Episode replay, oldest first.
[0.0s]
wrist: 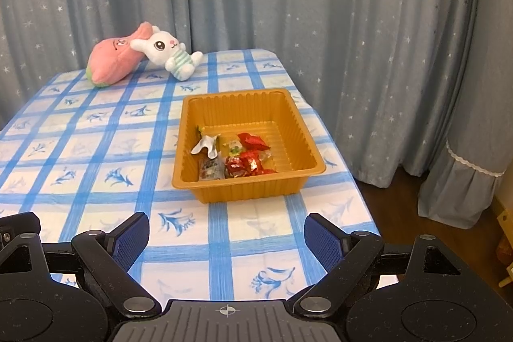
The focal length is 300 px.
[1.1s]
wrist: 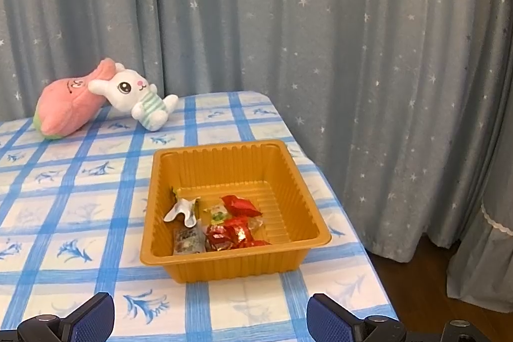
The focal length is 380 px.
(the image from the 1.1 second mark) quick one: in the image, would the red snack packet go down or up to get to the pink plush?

Up

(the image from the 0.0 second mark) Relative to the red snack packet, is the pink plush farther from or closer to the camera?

Farther

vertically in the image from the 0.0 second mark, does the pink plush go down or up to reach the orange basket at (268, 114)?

Down

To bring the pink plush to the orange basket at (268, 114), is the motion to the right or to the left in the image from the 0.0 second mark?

Right

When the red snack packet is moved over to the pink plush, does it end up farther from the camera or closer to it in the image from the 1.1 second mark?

Farther

